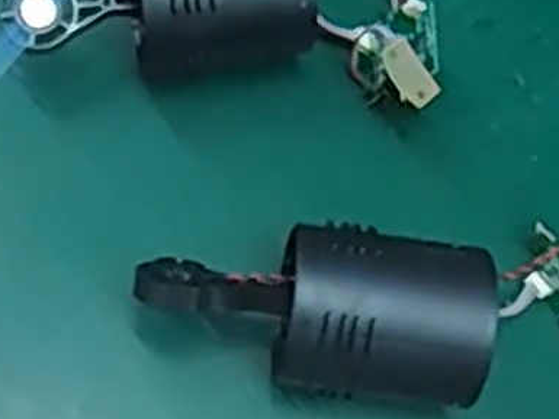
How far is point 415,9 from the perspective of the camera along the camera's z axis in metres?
0.438

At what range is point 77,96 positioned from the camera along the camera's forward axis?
1.404 ft

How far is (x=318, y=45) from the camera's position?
44.6 cm

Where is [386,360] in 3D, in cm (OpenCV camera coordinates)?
(3.3, 4.8, 35.4)

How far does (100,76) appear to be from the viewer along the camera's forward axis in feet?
1.409

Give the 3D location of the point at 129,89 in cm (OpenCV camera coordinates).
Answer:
(-5.9, -4.7, 43.1)

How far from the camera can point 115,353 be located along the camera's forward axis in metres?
0.395

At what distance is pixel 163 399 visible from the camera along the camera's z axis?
0.390m

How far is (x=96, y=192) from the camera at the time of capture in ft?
1.371

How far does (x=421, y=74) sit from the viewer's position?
422 mm

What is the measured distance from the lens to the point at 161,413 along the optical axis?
38.7 cm

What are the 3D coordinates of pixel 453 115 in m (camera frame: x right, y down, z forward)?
(0.070, -0.038, 0.455)
